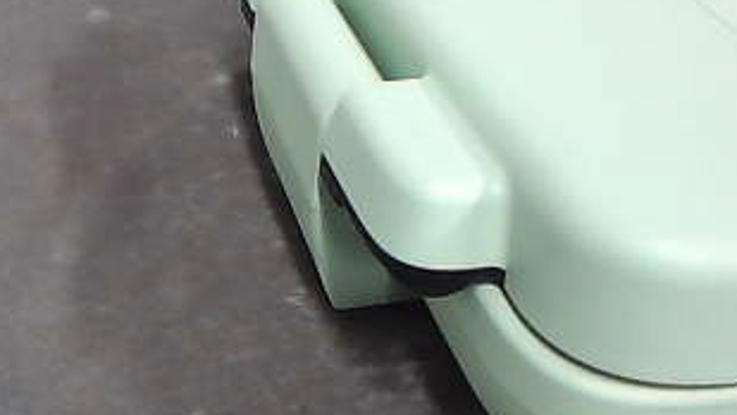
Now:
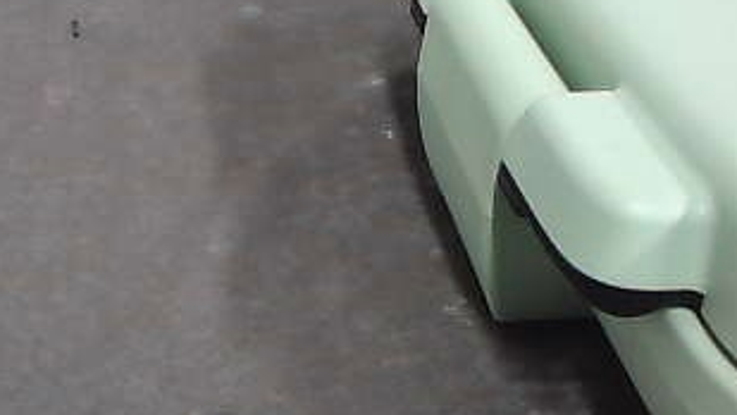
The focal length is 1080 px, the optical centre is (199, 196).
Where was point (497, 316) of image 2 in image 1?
[334, 304]
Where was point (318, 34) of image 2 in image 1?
[164, 35]
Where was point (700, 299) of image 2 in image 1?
[501, 275]
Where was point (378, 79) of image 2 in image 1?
[224, 78]
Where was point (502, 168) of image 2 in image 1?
[322, 159]
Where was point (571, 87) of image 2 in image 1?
[384, 76]
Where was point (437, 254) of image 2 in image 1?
[280, 246]
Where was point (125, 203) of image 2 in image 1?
out of view
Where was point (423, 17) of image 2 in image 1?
[252, 15]
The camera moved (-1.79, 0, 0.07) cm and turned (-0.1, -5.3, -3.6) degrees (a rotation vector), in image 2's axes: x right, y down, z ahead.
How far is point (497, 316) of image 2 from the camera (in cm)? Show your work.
Match in image 1: (334, 304)
Lens distortion: small
With the camera's turn undone = (334, 304) rotated by (0.1, 5.3, 3.6) degrees = (430, 315)
Disparity in x = 430 - 497 = -67 px
Pixels from centre = 430 - 199 = 231 px
Depth = (focal length * move right - pixels from centre * move ahead) / disparity = (1080 * (-1.79) - 231 * 0.07) / (-67) = (-1933.2 - 16.17) / (-67) = -1949.37 / (-67) = 29.1 cm
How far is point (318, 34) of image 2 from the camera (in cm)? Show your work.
Match in image 1: (164, 35)
Lens distortion: small
With the camera's turn undone = (164, 35) rotated by (0.1, 5.3, 3.6) degrees = (274, 34)
Disparity in x = 274 - 318 = -44 px
Pixels from centre = 274 - 199 = 75 px
Depth = (focal length * move right - pixels from centre * move ahead) / disparity = (1080 * (-1.79) - 75 * 0.07) / (-44) = (-1933.2 - 5.25) / (-44) = -1938.45 / (-44) = 44.1 cm
